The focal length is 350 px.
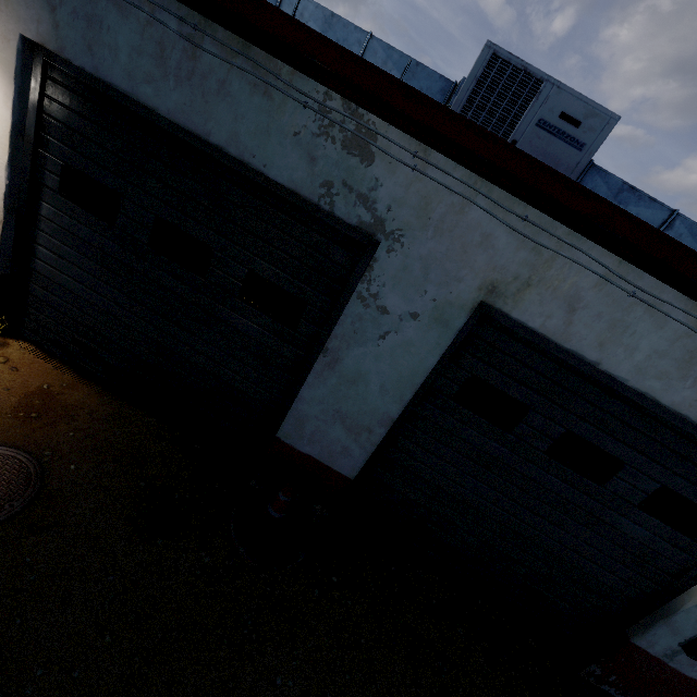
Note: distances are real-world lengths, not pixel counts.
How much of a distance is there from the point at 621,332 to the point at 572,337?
1.19 feet

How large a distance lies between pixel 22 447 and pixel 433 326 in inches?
163

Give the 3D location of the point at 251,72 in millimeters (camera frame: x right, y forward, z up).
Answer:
(-772, 2762, 2188)

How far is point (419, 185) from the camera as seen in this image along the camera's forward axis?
282cm

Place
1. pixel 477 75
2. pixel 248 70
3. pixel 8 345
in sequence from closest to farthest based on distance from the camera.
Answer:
pixel 248 70, pixel 477 75, pixel 8 345

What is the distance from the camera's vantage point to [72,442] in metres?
3.65

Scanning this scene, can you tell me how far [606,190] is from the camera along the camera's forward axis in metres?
3.60

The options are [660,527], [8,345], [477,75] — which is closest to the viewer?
[477,75]

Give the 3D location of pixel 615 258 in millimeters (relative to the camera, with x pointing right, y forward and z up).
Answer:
(2087, 2721, 701)

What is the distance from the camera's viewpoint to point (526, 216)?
2.72 meters

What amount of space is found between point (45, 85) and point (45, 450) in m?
3.50

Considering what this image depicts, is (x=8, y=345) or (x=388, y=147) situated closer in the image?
(x=388, y=147)

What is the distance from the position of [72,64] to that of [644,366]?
5.67 metres

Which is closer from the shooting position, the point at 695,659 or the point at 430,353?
the point at 430,353

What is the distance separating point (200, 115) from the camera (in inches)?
117

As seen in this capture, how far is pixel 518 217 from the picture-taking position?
108 inches

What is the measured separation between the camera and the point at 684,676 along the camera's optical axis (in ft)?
12.9

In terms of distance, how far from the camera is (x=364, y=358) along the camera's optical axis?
134 inches

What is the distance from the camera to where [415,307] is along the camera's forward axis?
10.3 feet

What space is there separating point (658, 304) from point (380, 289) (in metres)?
2.21

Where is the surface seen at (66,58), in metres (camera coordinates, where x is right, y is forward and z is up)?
(-2.44, 3.02, 2.51)

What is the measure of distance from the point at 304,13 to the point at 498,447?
4.92 meters

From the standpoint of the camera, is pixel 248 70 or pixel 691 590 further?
pixel 691 590
